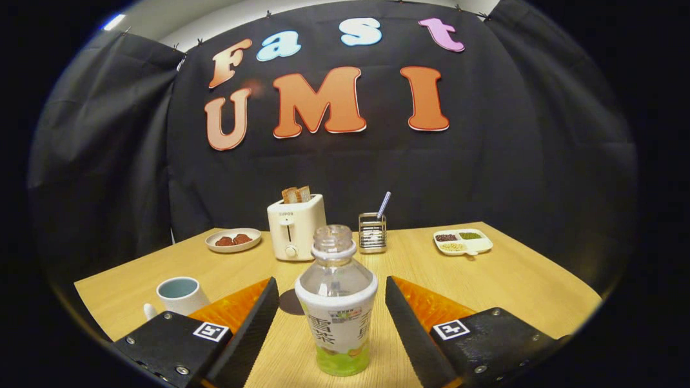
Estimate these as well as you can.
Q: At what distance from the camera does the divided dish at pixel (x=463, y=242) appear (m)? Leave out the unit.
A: 0.484
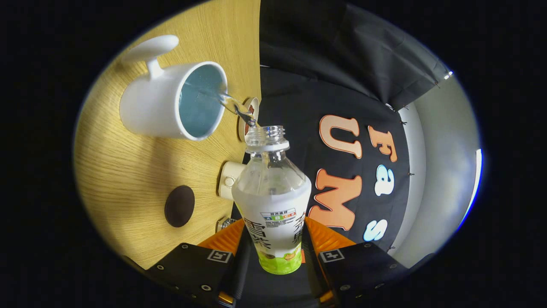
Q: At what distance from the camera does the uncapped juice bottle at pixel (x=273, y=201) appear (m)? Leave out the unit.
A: 0.081
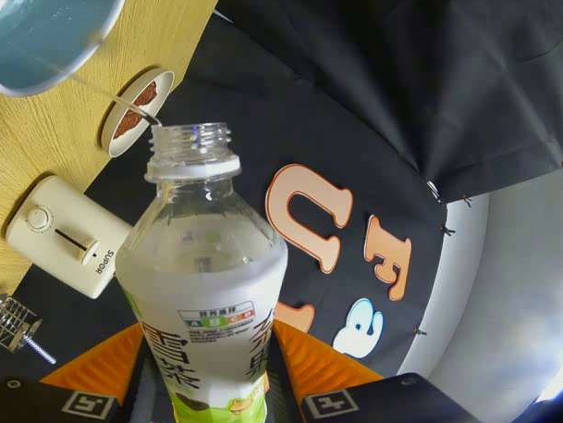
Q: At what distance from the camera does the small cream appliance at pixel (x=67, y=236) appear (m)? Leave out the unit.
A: 0.281
